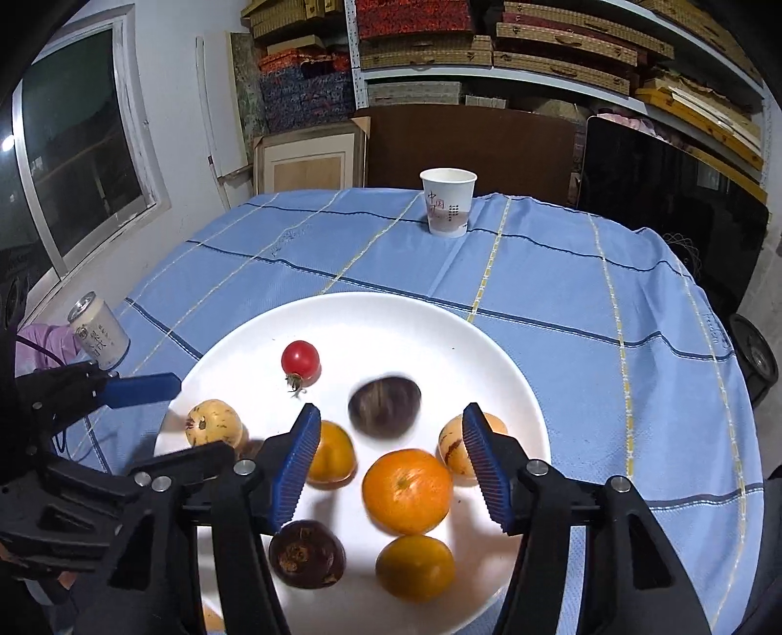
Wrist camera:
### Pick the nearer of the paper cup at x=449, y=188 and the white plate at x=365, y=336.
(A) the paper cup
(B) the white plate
B

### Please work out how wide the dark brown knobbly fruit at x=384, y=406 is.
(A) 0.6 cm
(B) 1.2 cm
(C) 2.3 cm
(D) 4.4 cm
D

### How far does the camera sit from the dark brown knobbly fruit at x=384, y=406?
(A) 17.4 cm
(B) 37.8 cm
A

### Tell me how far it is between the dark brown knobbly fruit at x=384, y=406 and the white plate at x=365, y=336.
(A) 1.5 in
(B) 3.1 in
B

